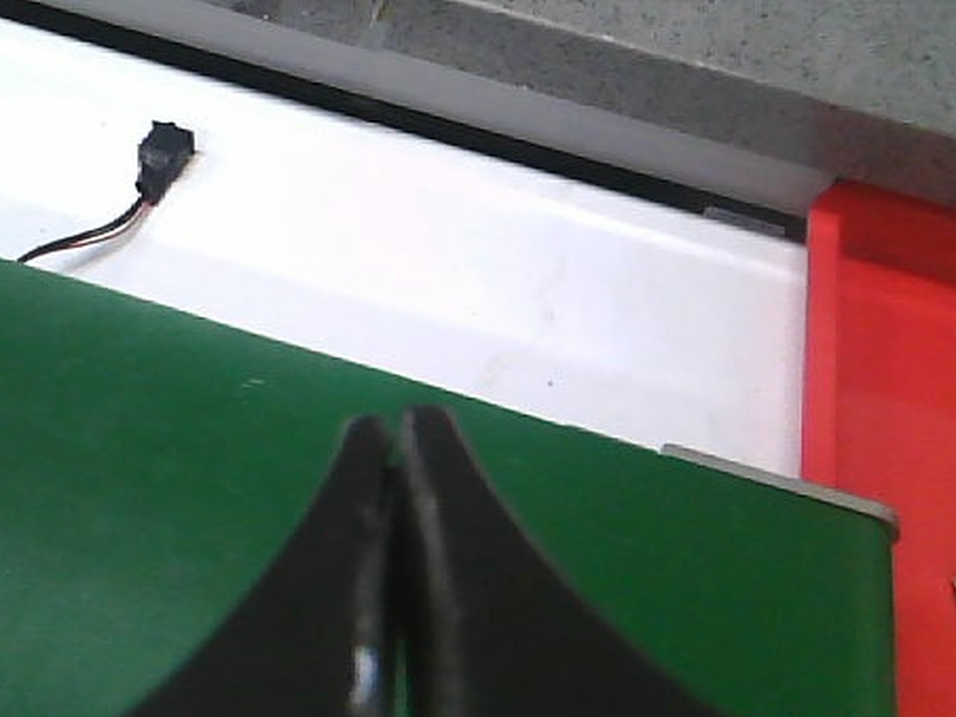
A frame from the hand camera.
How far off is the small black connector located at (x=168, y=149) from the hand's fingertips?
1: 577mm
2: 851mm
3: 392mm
3
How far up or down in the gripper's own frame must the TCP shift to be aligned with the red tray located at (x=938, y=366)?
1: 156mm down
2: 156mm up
1
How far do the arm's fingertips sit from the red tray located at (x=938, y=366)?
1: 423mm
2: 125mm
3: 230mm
1
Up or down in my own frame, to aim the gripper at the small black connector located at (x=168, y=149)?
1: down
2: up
1
